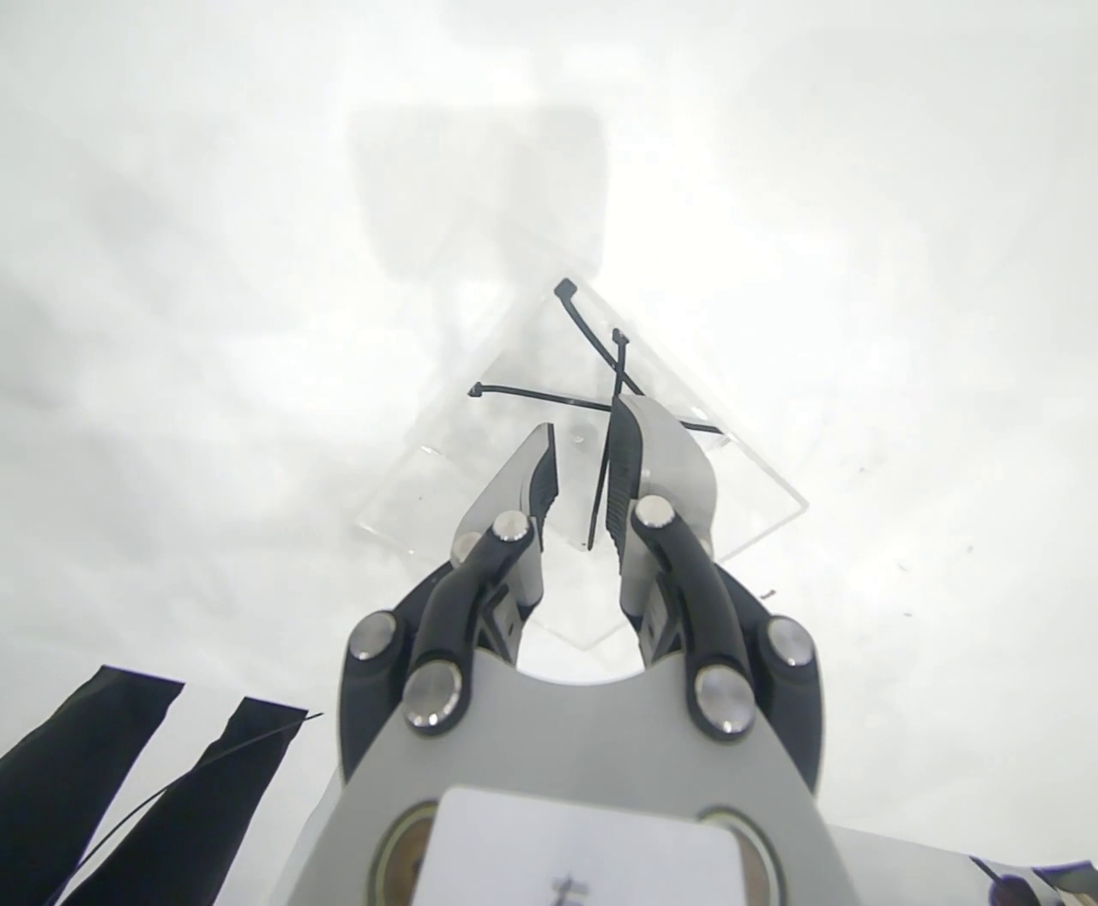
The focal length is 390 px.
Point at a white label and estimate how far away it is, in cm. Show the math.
Position in the image: (497, 848)
Edges: (428, 846), (737, 846)
Span in pixels = 737 - 428 = 309 px
Physical span ~ 3.7 cm
Depth = focal length * physical span / span in pixels = 390 * 3.7 / 309 = 4.7 cm
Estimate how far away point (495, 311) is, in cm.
12.2
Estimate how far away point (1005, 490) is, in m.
0.156
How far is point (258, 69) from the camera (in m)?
0.095
